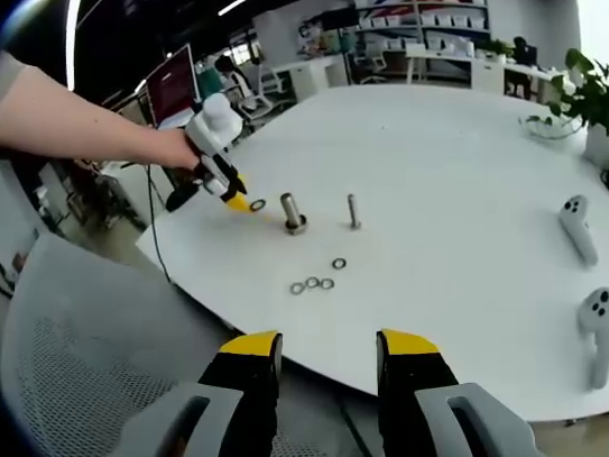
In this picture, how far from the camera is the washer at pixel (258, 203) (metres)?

Close to 0.478 m.

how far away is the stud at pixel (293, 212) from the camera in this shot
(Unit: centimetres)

Somewhere near 35.7 cm.

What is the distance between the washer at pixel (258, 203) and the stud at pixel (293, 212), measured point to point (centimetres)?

It comes to 14.6 cm.

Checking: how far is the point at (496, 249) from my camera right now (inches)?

9.7 in from the camera.

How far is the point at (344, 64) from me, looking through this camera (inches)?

130.7 in.

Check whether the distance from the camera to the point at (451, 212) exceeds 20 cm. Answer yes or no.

yes

